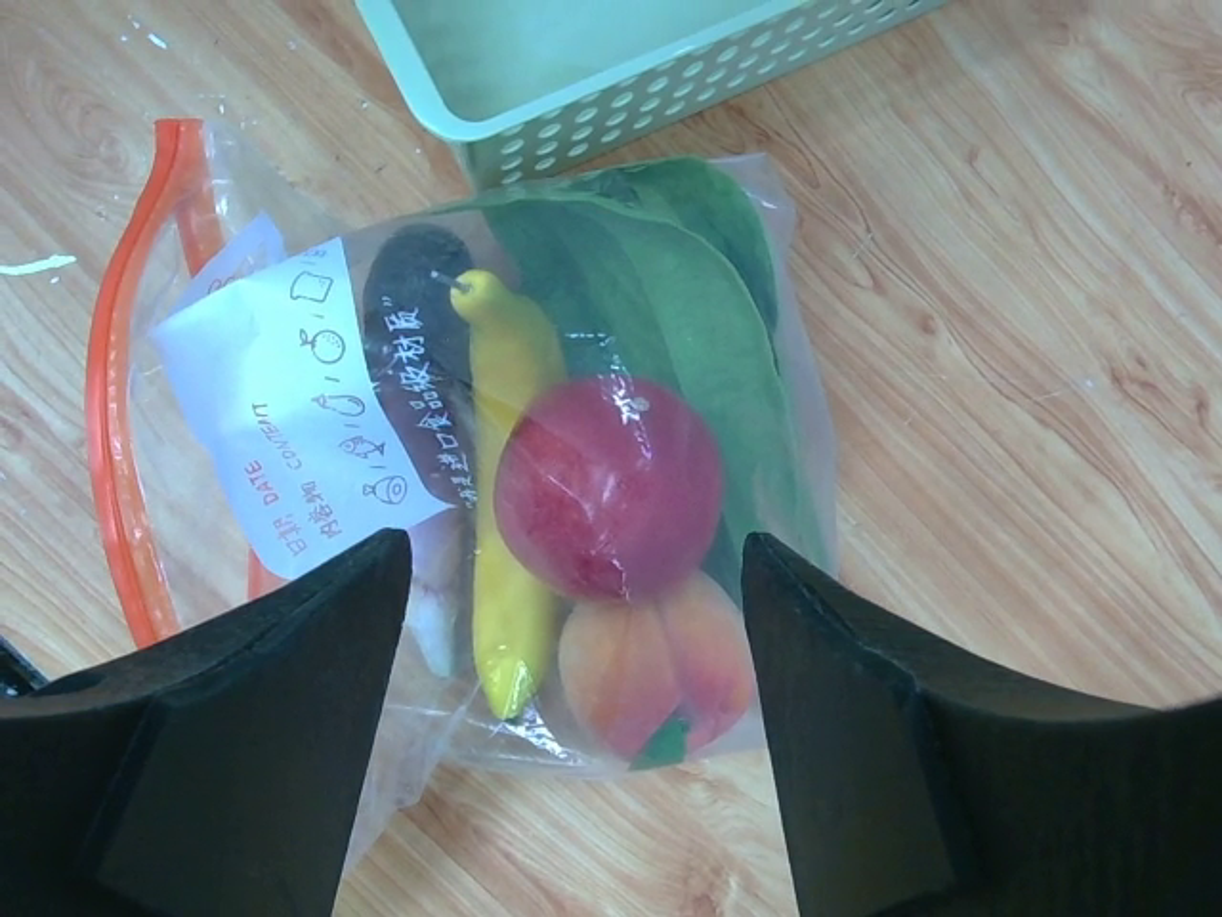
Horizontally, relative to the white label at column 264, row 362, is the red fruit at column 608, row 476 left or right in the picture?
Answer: right
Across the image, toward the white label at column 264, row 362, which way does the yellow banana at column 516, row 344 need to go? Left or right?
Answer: left
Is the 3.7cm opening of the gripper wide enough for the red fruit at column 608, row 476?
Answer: No.
